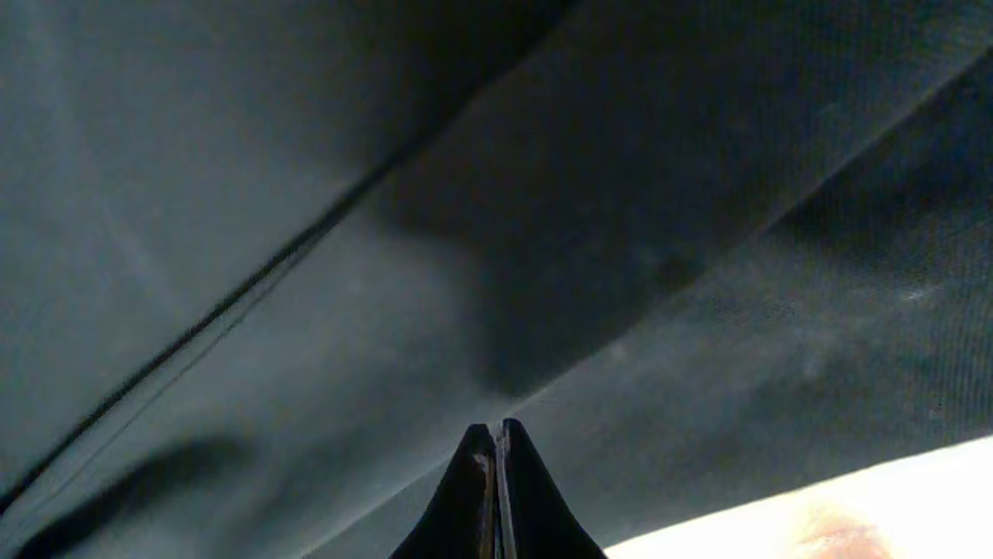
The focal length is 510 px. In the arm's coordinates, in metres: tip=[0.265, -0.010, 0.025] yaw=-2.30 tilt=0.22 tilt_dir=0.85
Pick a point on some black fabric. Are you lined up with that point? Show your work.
Black fabric: pixel (529, 286)
Going straight down, the gripper lands at: (520, 366)
Gap right in the image ≈ 0.001 m
Gap up in the image ≈ 0.023 m
Image right, in the arm's axes = (cos(yaw), sin(yaw)) = (cos(-2.30), sin(-2.30)) = (-0.666, -0.746)
Image up, in the arm's axes = (-sin(yaw), cos(yaw)) = (0.746, -0.666)
Move = gap right × image right + gap up × image up = 0.001 × (-0.666, -0.746) + 0.023 × (0.746, -0.666) = (0.016, -0.016) m
Goal = tip + move = (0.265, -0.010) + (0.016, -0.016) = (0.281, -0.026) m
Length of the move = √(0.016² + (-0.016)²) = 0.023 m
Lined up (within 0.02 m)? 0.023 ≥ 0.02, so no
